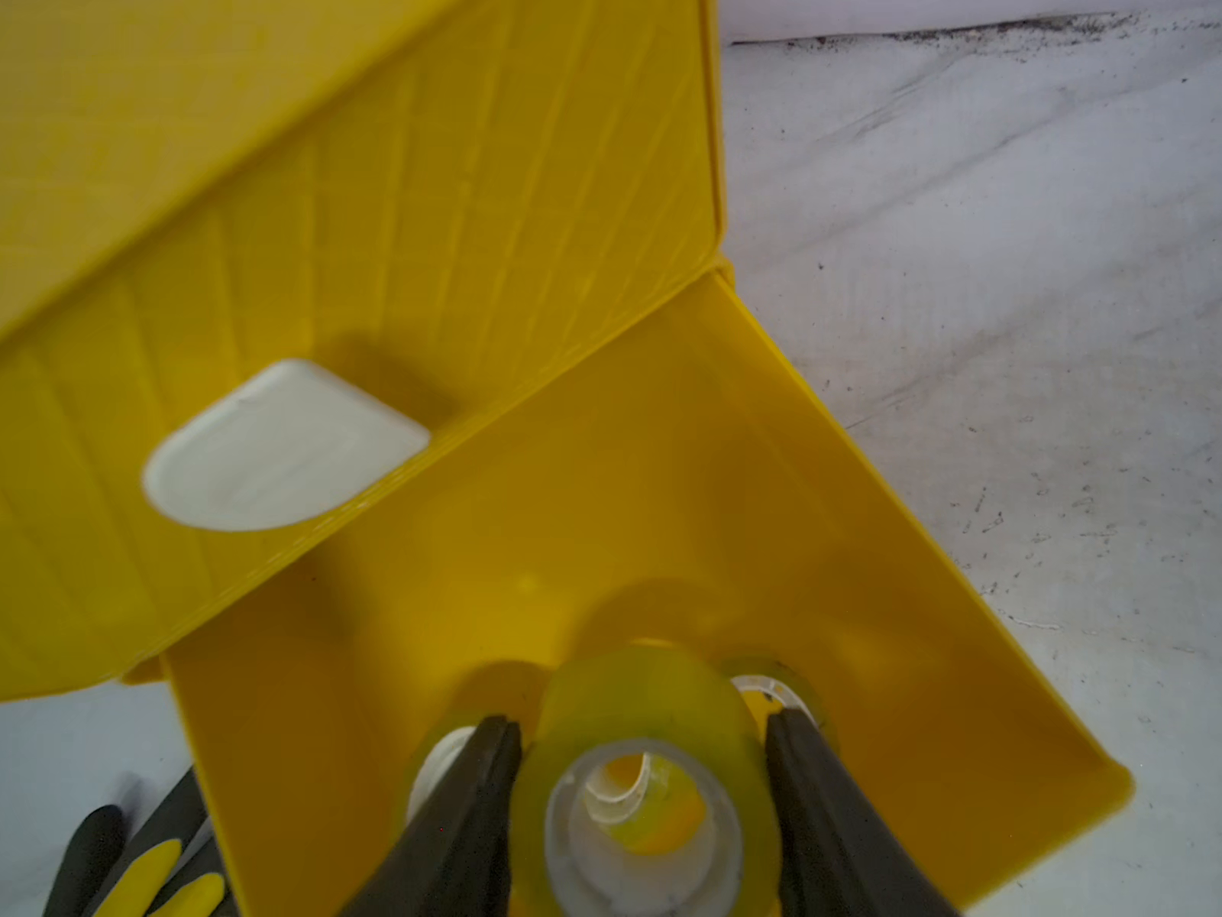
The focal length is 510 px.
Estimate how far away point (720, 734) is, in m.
0.078
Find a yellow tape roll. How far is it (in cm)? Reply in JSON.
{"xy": [614, 701], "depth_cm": 8.2}
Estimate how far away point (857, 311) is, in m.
0.273
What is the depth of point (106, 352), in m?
0.066
